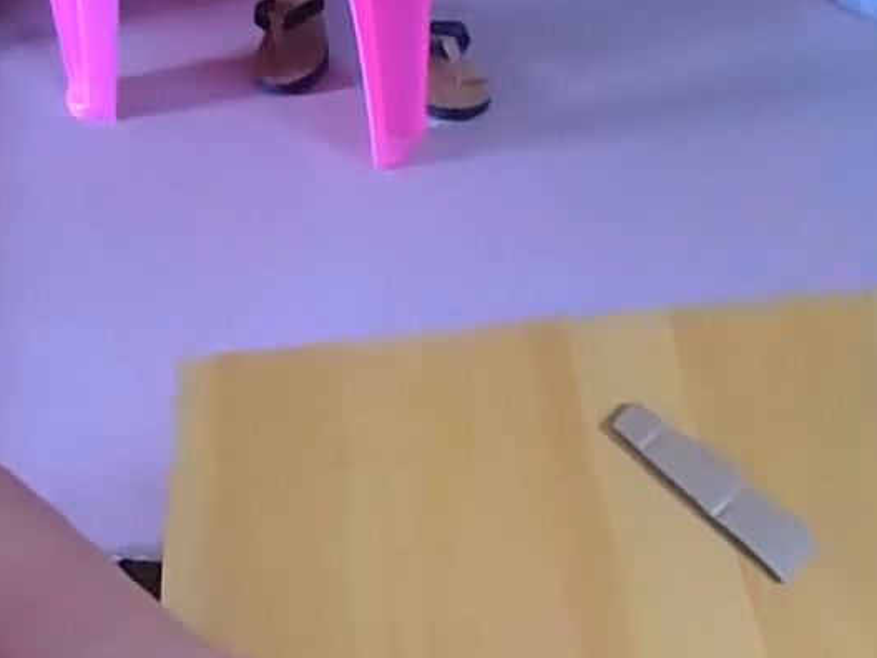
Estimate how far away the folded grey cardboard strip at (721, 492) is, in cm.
35.9
